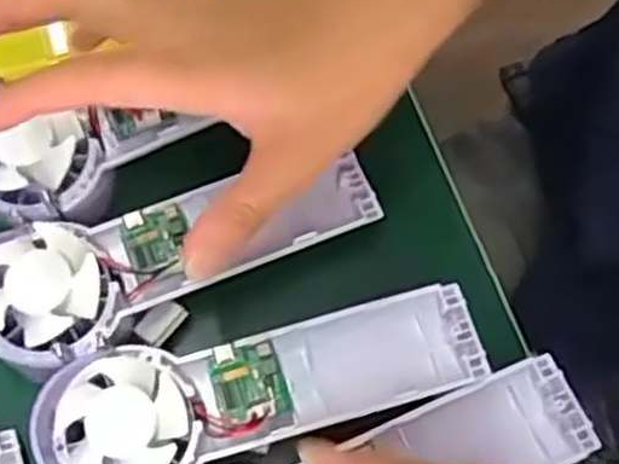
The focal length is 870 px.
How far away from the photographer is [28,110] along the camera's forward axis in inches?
11.76

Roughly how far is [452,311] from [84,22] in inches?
7.27

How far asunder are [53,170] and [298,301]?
12.6cm

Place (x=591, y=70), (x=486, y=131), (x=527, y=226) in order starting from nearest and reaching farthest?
(x=591, y=70)
(x=527, y=226)
(x=486, y=131)

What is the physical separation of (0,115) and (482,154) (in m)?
0.300

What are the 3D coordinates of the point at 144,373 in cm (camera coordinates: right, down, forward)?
(-6.3, 5.4, 33.1)

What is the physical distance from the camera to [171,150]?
384 mm

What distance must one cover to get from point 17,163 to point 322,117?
13.0cm

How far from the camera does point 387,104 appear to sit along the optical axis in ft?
1.091

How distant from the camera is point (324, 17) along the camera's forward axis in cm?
32.5

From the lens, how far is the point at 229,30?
31.8 cm

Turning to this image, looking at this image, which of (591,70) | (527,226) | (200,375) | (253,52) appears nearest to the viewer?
(253,52)

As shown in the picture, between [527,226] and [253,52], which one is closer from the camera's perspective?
[253,52]

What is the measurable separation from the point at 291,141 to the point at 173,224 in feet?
0.245

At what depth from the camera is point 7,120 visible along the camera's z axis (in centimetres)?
30.0

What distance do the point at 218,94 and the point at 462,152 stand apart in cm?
24.7

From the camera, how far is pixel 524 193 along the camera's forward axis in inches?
19.12

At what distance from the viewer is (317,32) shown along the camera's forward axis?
32.3cm

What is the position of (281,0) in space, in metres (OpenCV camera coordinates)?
(-0.011, -0.087, 0.327)

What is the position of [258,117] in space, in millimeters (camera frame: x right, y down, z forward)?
(-19, -42, 316)

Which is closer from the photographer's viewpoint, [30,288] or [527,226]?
[30,288]

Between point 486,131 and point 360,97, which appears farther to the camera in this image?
point 486,131

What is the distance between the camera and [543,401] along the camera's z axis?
348mm
